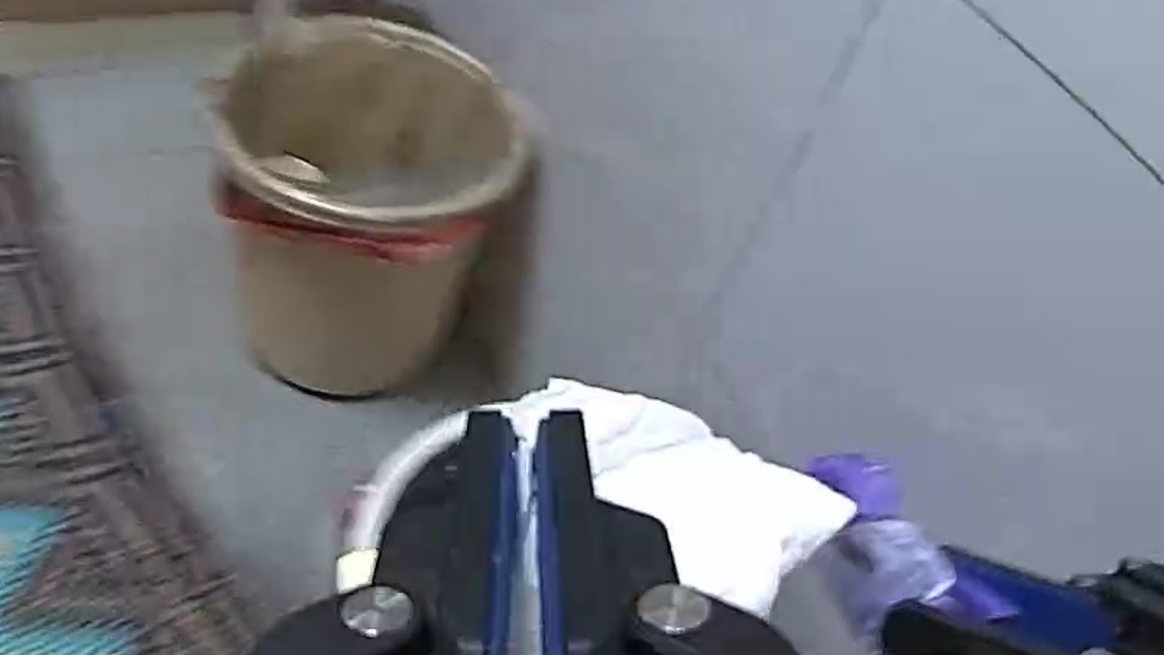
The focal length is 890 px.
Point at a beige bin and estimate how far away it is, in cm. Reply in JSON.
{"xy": [366, 227], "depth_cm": 63.2}
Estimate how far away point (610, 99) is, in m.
0.651
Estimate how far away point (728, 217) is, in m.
0.544
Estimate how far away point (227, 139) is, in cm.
64.6
